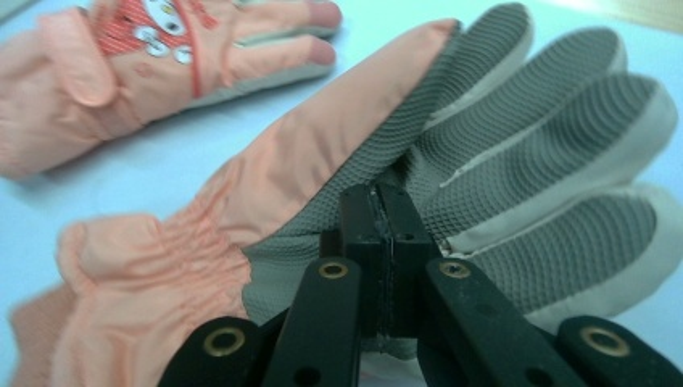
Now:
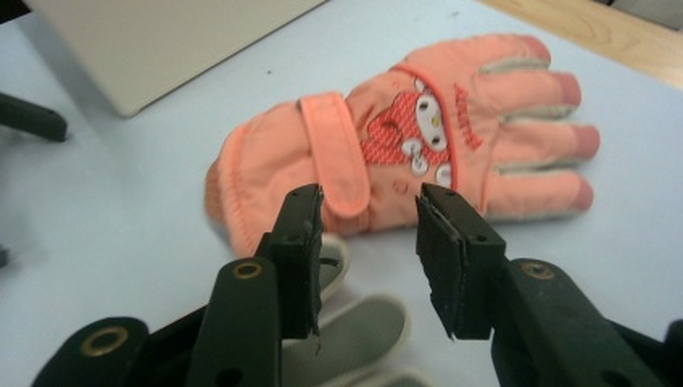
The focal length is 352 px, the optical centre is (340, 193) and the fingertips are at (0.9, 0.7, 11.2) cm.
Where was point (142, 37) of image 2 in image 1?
out of view
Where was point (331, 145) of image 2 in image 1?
[65, 46]
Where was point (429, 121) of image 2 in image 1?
[160, 9]
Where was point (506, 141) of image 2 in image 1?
[245, 19]
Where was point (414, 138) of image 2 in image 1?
[147, 26]
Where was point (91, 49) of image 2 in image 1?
out of view
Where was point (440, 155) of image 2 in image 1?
[178, 38]
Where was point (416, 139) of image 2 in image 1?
[149, 26]
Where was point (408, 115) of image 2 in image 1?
[138, 7]
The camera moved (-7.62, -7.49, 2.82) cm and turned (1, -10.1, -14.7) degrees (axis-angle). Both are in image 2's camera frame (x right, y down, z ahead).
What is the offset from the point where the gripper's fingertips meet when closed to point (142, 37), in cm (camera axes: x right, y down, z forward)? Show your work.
In image 1: out of view, so can't triangulate
Depth ≈ 23.5 cm
Right of the camera ≈ -13.4 cm
Down from the camera ≈ -10.5 cm
Offset = (right, down, depth) - fingertips = (-13.4, -10.5, 23.5) - (0.9, 0.7, 11.2) = (-14.3, -11.2, 12.3) cm
Is that point where the fingertips would close? no
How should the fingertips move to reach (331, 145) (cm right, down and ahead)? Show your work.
In image 1: (65, 46)
Lens distortion: small
With the camera's turn undone = (65, 46) rotated by (-1, 10.1, 14.7) degrees = (193, 17)
Parallax in x = 193 - 331 = -138 px
Pixels from centre = 193 - 340 = -147 px
Depth = (focal length · move right - pixels from centre · move ahead) / parallax = (352 · (-7.62) - (-147) · 2.82) / (-138) = (-2682.24 - (-414.54)) / (-138) = -2267.7 / (-138) = 16.4 cm
Right of the camera = (x - centre x) · depth / focal length = (331 - 340) · 16.4 / 352 = -0.4 cm
Down from the camera = (y - centre y) · depth / focal length = (145 - 193) · 16.4 / 352 = -2.2 cm
Offset = (right, down, depth) - fingertips = (-0.4, -2.2, 16.4) - (0.9, 0.7, 11.2) = (-1.3, -2.9, 5.2) cm
Is that point where the fingertips would close? no
